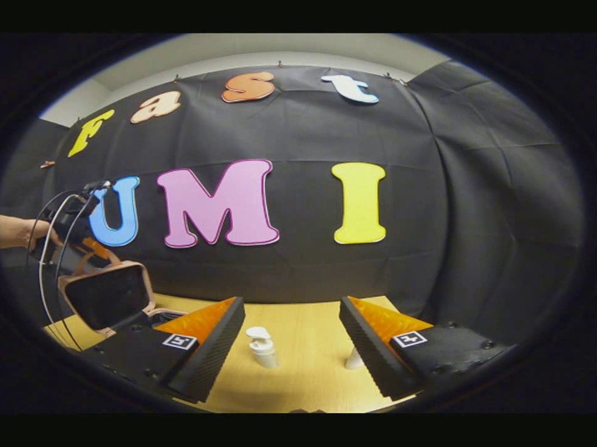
Prompt: At which pixel can you see the table, and how far away, in inches?
Response: (311, 323), 19 inches

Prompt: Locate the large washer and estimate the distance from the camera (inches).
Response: not visible

Prompt: Measure the straight-line distance from the point at (291, 100) to the point at (277, 143). Roughly is fine.
Response: 8 inches

